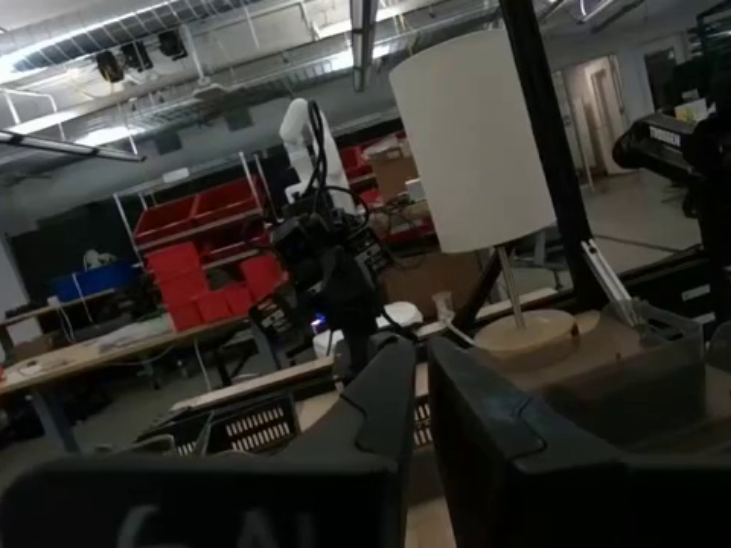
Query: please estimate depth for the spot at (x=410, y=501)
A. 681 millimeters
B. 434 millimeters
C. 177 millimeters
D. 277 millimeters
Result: B. 434 millimeters
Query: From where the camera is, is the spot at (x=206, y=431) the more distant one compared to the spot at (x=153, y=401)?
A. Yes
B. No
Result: B. No
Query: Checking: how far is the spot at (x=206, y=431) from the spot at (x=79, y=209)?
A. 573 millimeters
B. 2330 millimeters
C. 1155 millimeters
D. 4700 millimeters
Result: D. 4700 millimeters
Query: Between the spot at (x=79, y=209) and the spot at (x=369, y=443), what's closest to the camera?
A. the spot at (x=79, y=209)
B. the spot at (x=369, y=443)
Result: B. the spot at (x=369, y=443)
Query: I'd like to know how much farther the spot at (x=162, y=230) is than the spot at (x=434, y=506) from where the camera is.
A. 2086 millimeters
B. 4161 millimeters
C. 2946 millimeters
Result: C. 2946 millimeters
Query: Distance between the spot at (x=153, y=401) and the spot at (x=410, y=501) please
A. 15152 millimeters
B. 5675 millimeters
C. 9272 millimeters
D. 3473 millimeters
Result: D. 3473 millimeters
